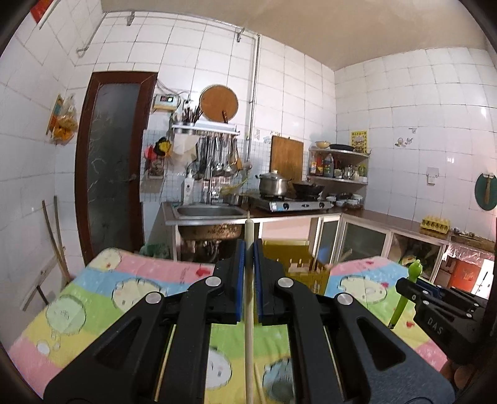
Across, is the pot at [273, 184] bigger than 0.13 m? yes
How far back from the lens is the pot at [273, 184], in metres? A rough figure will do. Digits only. 1.50
